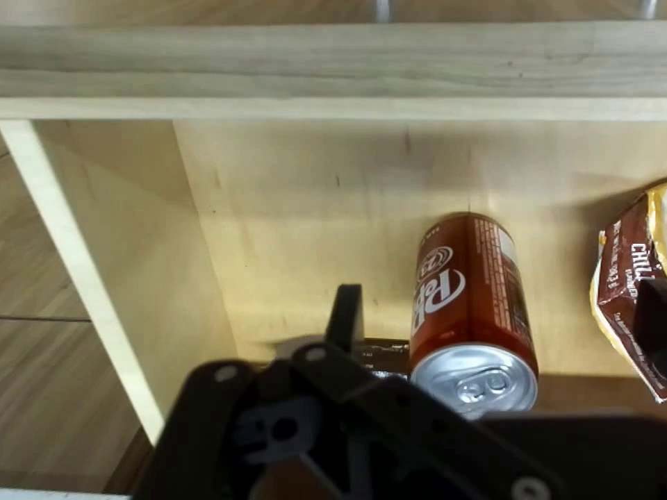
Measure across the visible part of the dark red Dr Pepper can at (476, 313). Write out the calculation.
Physical size ~ 5.3 cm
Opposite edges: (411, 323), (525, 306)
Apparent size = sqrt((525 - 411)**2 + (323 - 306)**2) = 115 px
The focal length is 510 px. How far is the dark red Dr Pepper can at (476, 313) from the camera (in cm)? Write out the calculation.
Distance = focal length * physical size / apparent size = 510 * 5.3 / 115 = 23.5 cm
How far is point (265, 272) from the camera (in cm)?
32.3
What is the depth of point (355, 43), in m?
0.137
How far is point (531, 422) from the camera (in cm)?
9.2
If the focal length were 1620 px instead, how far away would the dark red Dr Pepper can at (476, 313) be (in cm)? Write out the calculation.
Distance = focal length * physical size / apparent size = 1620 * 5.3 / 115 = 74.7 cm
